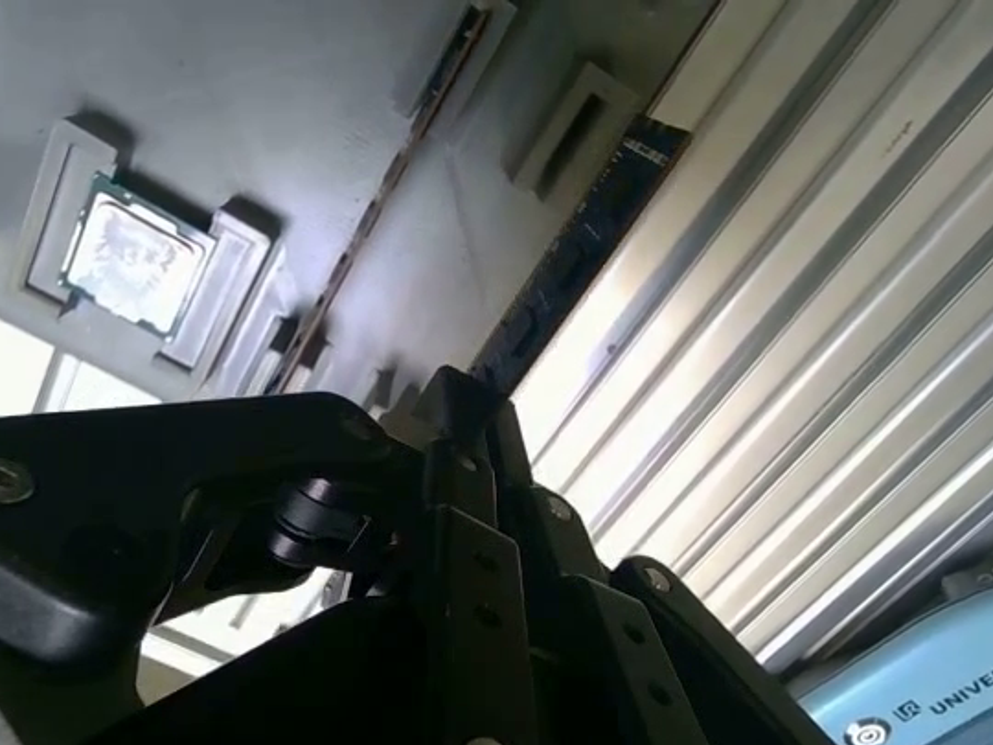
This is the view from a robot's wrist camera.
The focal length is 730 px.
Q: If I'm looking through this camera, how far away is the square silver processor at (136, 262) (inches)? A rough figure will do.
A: 8
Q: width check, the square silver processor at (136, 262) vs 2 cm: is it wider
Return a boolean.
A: true
